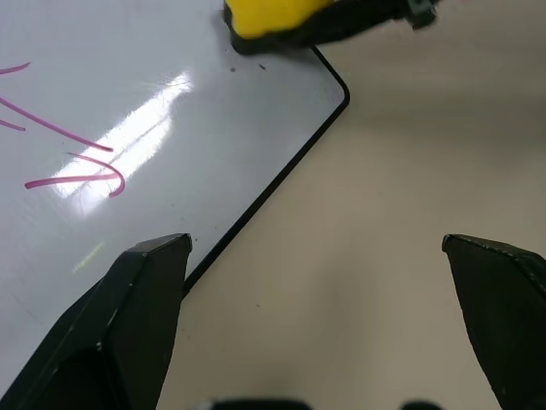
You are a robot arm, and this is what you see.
- the eraser @ column 273, row 7 distance to camera: 22.1 centimeters
- camera depth of the surface at column 40, row 248: 15.5 centimeters
- the surface at column 297, row 166 range from camera: 24.5 centimeters
- distance from the board @ column 92, row 66 to the eraser @ column 273, row 7: 10.4 centimeters
